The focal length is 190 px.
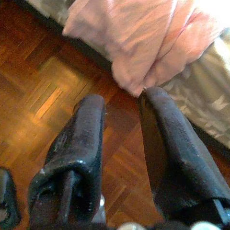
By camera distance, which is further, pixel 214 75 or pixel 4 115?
pixel 4 115

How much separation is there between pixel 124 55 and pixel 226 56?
0.560ft

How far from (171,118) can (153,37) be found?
27.8 centimetres

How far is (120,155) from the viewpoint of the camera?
2.242ft

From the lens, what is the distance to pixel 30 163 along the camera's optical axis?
2.158 ft

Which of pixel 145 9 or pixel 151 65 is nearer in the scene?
pixel 145 9

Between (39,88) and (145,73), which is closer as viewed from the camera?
(145,73)

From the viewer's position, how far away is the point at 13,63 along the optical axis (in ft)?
2.248

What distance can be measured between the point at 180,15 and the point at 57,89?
505mm

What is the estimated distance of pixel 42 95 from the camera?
0.682 metres

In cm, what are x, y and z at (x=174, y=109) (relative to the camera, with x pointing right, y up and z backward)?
(2.2, 0.2, -7.3)

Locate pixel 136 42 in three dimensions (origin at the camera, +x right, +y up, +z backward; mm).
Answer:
(36, 122, -322)

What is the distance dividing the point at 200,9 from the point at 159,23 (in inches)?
2.51

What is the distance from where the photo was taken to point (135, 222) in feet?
2.201

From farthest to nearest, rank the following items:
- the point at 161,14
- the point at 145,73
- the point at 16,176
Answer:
the point at 16,176
the point at 145,73
the point at 161,14

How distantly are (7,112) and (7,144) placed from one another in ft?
0.355

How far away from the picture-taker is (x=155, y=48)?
317 mm

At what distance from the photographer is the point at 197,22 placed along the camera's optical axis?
0.293 meters

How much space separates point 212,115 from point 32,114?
56.6 cm

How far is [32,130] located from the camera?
0.669 meters

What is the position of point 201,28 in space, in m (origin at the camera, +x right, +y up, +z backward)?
(0.134, 0.136, -0.295)

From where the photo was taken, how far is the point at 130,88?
42.5 centimetres

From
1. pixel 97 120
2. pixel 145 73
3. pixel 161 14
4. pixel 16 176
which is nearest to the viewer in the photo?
pixel 97 120
